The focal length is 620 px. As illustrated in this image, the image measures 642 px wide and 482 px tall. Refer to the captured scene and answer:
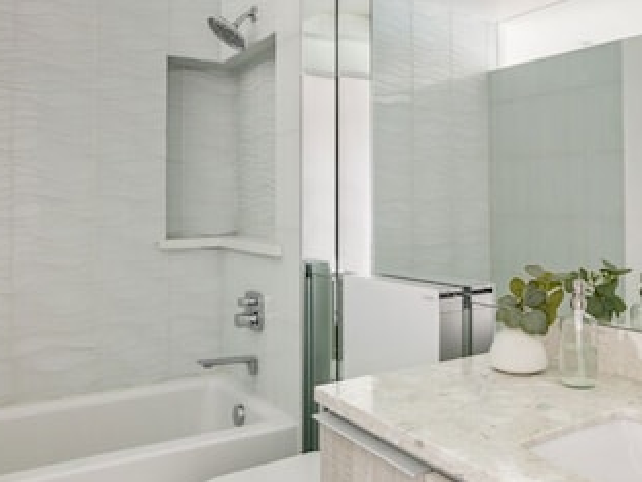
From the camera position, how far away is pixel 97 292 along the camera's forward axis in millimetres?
2812

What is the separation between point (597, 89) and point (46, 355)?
7.78 ft

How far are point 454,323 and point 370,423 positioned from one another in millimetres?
713

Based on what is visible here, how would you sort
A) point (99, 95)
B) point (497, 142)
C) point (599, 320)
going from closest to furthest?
point (599, 320), point (497, 142), point (99, 95)

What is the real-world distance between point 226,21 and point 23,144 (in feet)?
3.48

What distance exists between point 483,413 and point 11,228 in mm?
2144

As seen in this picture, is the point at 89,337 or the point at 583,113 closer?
the point at 583,113

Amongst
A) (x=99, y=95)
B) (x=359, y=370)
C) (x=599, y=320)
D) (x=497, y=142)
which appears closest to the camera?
(x=599, y=320)

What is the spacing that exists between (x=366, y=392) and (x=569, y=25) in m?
1.05

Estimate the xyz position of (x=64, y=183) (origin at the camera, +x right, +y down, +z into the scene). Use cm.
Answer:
(-108, -25, 272)

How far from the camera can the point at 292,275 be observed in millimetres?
2436

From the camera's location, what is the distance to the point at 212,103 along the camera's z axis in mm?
3138

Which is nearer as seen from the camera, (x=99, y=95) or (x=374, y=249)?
(x=374, y=249)

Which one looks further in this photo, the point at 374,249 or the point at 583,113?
the point at 374,249

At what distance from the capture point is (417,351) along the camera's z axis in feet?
6.44

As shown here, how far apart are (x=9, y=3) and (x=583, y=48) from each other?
2265mm

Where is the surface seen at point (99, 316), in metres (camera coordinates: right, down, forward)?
(-0.96, 0.32, 2.82)

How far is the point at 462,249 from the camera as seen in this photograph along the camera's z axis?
190 centimetres

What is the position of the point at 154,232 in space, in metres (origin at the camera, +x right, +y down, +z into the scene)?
(-0.75, -0.04, 2.91)

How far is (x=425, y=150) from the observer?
2047 millimetres

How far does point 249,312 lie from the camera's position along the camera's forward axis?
2701mm

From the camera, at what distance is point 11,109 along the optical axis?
8.55 feet

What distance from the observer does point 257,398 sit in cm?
266
